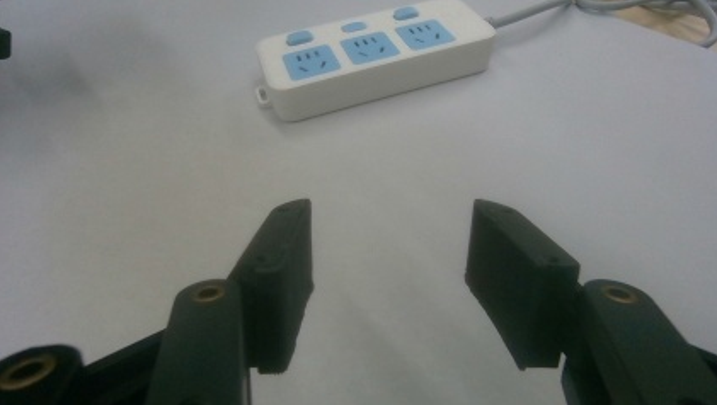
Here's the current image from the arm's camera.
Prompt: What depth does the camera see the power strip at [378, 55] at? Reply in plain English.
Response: The depth is 250 millimeters.

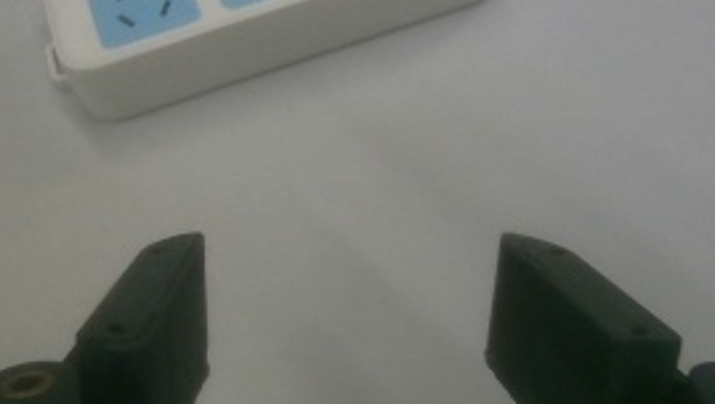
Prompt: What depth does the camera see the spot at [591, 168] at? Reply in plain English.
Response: The depth is 203 millimeters.

